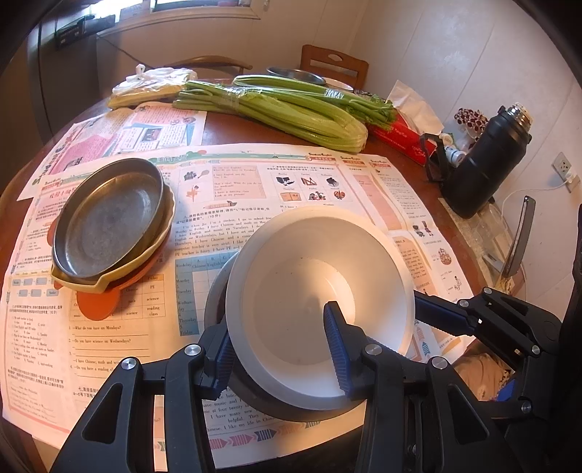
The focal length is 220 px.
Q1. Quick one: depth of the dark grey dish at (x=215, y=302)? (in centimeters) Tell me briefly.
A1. 14.3 cm or so.

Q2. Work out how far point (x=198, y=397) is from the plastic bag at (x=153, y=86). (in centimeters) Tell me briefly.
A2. Approximately 57.0 cm.

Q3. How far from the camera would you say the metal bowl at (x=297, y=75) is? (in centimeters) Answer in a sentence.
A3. It's roughly 50.7 cm from the lens.

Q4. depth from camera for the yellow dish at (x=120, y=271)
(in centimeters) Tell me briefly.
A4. Close to 12.9 cm.

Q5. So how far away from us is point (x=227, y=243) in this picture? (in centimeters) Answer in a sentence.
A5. I'd say 21.7 cm.

